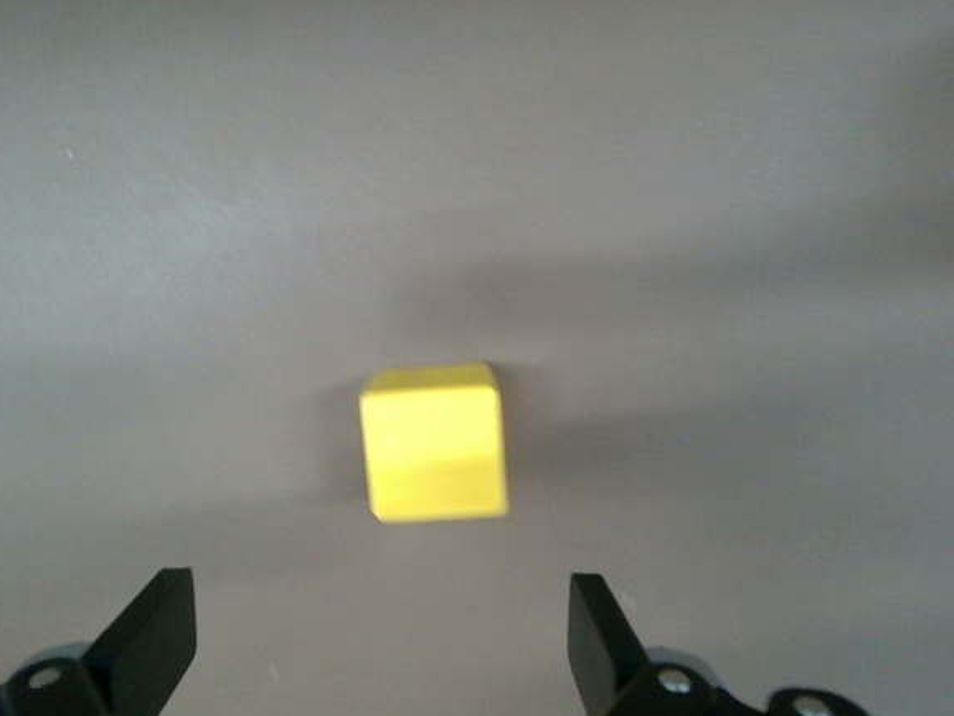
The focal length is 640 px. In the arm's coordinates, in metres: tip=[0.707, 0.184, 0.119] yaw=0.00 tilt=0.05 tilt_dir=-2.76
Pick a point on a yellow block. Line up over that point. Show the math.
Yellow block: at (431, 421)
Going straight down, the gripper lands at: (407, 496)
Error right in the picture ≈ 0.009 m
Error up in the picture ≈ 0.028 m
Picture right, in the arm's axes = (cos(yaw), sin(yaw)) = (cos(0.00), sin(0.00)) = (1.000, 0.000)
Picture up, in the arm's axes = (-sin(yaw), cos(yaw)) = (0.000, 1.000)
Move = error right × picture right + error up × picture up = 0.009 × (1.000, 0.000) + 0.028 × (0.000, 1.000) = (0.009, 0.028) m
Target = tip + move = (0.707, 0.184) + (0.009, 0.028) = (0.716, 0.212) m
Length of the move = √(0.009² + 0.028²) = 0.029 m
Lined up already (within 0.02 m)? 0.029 ≥ 0.02, so no
